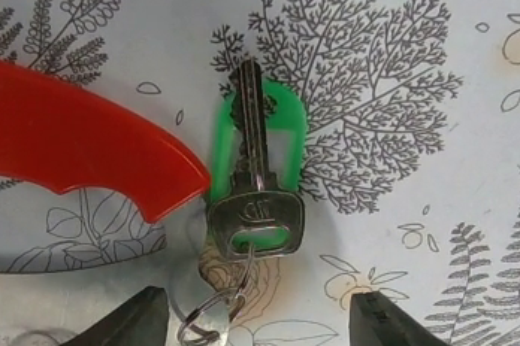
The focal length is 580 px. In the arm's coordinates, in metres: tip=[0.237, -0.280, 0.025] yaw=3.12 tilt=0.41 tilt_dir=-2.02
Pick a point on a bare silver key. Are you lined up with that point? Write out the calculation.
Bare silver key: pixel (260, 212)
Going straight down, the gripper lands at: (246, 269)
Gap right in the image ≈ 0.003 m
Gap up in the image ≈ 0.021 m
Image right, in the arm's axes = (cos(yaw), sin(yaw)) = (cos(3.12), sin(3.12)) = (-1.000, 0.022)
Image up, in the arm's axes = (-sin(yaw), cos(yaw)) = (-0.022, -1.000)
Move = gap right × image right + gap up × image up = 0.003 × (-1.000, 0.022) + 0.021 × (-0.022, -1.000) = (-0.003, -0.021) m
Goal = tip + move = (0.237, -0.280) + (-0.003, -0.021) = (0.234, -0.301) m
Length of the move = √((-0.003)² + (-0.021)²) = 0.021 m
Lined up (within 0.02 m)? 0.021 ≥ 0.02, so no
